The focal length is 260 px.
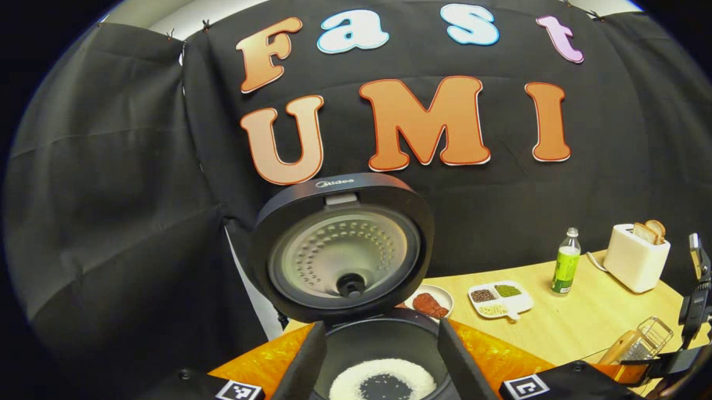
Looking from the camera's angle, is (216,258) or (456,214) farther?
(216,258)

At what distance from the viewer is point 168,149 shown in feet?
2.318

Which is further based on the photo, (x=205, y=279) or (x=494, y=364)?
(x=205, y=279)

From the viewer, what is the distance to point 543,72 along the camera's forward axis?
1.679 ft

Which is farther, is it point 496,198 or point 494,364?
point 496,198

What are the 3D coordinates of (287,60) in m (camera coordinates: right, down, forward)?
(-0.244, -0.553, 0.720)

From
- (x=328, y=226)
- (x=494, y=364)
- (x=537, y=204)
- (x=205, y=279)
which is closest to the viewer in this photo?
(x=494, y=364)

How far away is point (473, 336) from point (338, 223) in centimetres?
19.8

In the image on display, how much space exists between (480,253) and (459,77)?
0.602 meters

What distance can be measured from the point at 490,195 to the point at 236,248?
0.994 m

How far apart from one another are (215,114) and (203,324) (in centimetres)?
90.9

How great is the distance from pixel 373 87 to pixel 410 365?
0.763 m

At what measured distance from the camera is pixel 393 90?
0.646 m

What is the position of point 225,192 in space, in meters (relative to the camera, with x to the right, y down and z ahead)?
(-0.528, -0.046, 0.920)

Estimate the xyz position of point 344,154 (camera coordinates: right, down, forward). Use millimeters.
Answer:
(-36, -155, 738)

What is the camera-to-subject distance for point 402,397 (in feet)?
0.828

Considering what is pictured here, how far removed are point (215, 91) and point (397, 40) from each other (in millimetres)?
738

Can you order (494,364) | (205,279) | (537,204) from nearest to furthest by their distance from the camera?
(494,364) → (537,204) → (205,279)

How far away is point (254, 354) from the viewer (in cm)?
9.3

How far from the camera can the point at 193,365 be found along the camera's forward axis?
1.764 feet

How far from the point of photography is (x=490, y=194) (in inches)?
25.32

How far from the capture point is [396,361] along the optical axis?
0.339m

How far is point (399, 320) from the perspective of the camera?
13.15 inches
